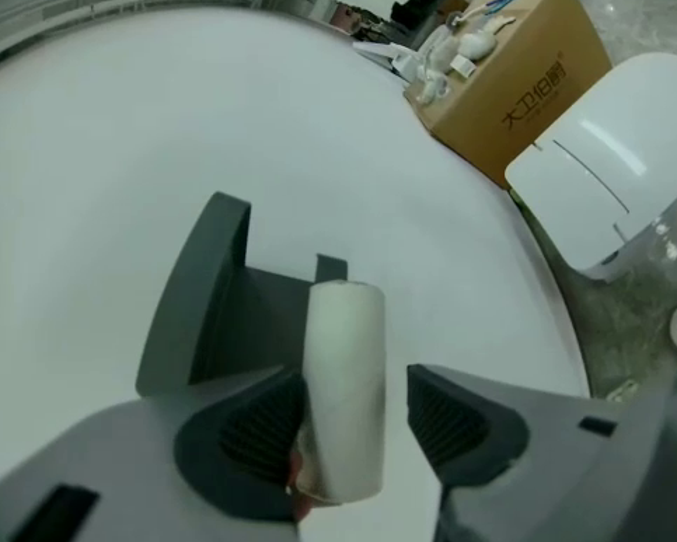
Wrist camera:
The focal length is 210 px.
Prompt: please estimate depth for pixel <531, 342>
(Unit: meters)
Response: 0.345 meters

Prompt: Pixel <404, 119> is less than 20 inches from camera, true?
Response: no

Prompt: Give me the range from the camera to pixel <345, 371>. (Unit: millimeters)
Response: 93 millimeters

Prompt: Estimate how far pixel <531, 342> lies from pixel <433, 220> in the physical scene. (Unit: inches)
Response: 13.9 inches

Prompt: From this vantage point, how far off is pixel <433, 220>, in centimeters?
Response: 38.4 centimeters

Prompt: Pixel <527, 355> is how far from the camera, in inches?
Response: 12.5 inches

